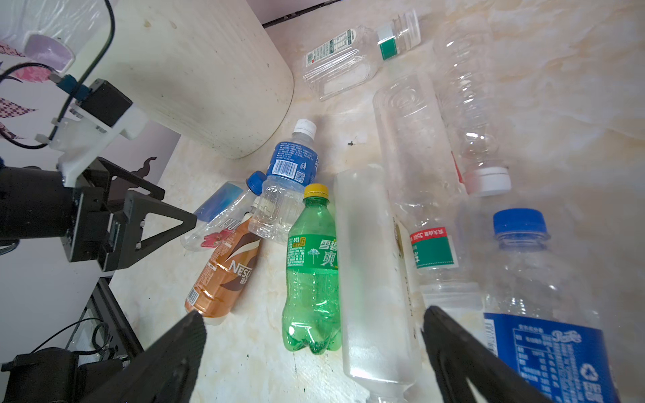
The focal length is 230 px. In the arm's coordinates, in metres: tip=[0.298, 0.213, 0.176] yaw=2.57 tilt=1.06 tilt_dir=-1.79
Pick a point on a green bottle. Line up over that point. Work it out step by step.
Green bottle: pixel (312, 272)
Going straight down, the gripper lands at: (382, 319)
Error right in the image ~ -0.060 m
Error up in the image ~ 0.038 m
Image right, in the arm's axes = (cos(yaw), sin(yaw)) = (cos(2.57), sin(2.57)) = (-0.841, 0.541)
Image up, in the arm's axes = (-sin(yaw), cos(yaw)) = (-0.541, -0.841)
Move = error right * image right + error up * image up = -0.060 * (-0.841, 0.541) + 0.038 * (-0.541, -0.841) = (0.030, -0.064) m
Goal = tip + move = (0.298, 0.213) + (0.030, -0.064) = (0.328, 0.149) m
Length of the move = sqrt(0.030**2 + (-0.064)**2) = 0.071 m
Already lined up (within 0.02 m)? 0.071 >= 0.02, so no
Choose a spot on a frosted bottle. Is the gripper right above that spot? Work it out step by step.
Frosted bottle: pixel (370, 279)
Going straight down, the gripper lands at: (382, 319)
Error right in the image ~ -0.005 m
Error up in the image ~ 0.029 m
Image right, in the arm's axes = (cos(yaw), sin(yaw)) = (cos(2.57), sin(2.57)) = (-0.841, 0.541)
Image up, in the arm's axes = (-sin(yaw), cos(yaw)) = (-0.541, -0.841)
Move = error right * image right + error up * image up = -0.005 * (-0.841, 0.541) + 0.029 * (-0.541, -0.841) = (-0.011, -0.027) m
Goal = tip + move = (0.298, 0.213) + (-0.011, -0.027) = (0.287, 0.186) m
Length of the move = sqrt((-0.011)**2 + (-0.027)**2) = 0.029 m
Lined up (within 0.02 m)? 0.029 >= 0.02, so no
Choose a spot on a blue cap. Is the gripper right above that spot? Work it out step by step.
Blue cap: pixel (520, 221)
Going straight down, the gripper lands at: (382, 319)
Error right in the image ~ 0.107 m
Error up in the image ~ 0.058 m
Image right, in the arm's axes = (cos(yaw), sin(yaw)) = (cos(2.57), sin(2.57)) = (-0.841, 0.541)
Image up, in the arm's axes = (-sin(yaw), cos(yaw)) = (-0.541, -0.841)
Move = error right * image right + error up * image up = 0.107 * (-0.841, 0.541) + 0.058 * (-0.541, -0.841) = (-0.121, 0.009) m
Goal = tip + move = (0.298, 0.213) + (-0.121, 0.009) = (0.177, 0.222) m
Length of the move = sqrt((-0.121)**2 + 0.009**2) = 0.121 m
Lined up (within 0.02 m)? 0.121 >= 0.02, so no
